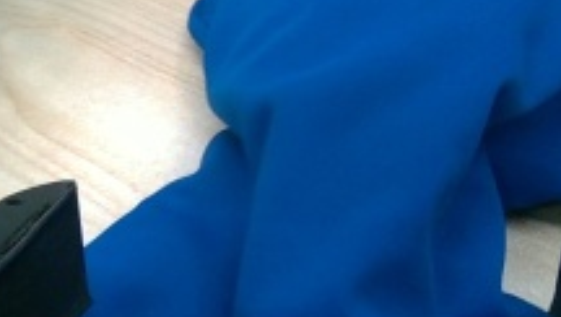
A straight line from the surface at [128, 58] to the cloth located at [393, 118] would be 9 cm long.
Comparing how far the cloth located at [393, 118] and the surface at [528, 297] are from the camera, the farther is the surface at [528, 297].
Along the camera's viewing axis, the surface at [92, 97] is 15 cm out.
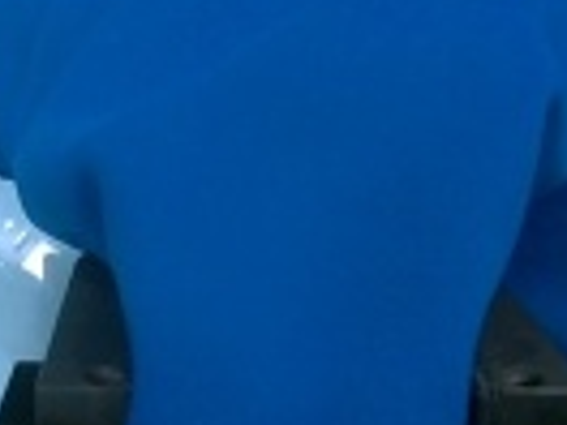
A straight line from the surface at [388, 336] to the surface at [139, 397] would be 2 cm long.
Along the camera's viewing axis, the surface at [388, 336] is 7 cm out.
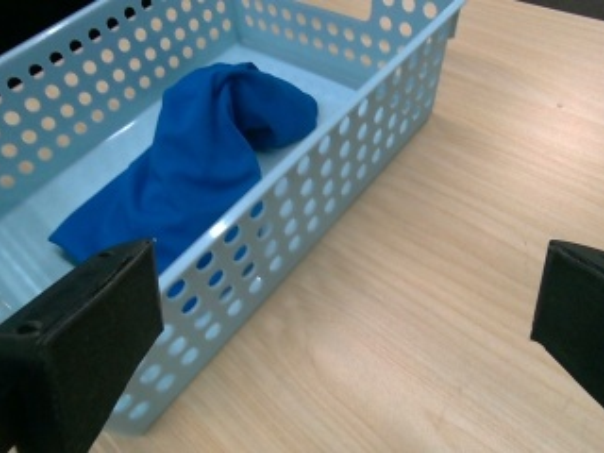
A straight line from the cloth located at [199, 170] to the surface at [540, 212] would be 19 cm long.
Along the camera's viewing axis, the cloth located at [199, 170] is 23 cm out.
